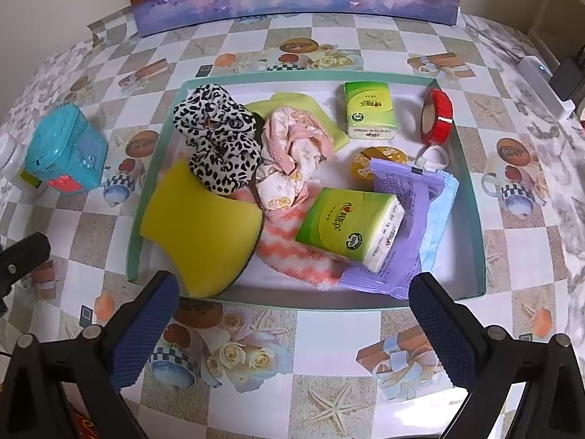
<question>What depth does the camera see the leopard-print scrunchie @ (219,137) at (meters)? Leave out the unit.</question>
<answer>0.208</answer>
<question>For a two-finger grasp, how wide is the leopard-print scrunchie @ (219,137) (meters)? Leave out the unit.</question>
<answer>0.052</answer>
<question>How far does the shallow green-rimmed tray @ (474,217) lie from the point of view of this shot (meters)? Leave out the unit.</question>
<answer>0.197</answer>
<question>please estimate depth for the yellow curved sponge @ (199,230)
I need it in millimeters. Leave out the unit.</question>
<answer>185</answer>
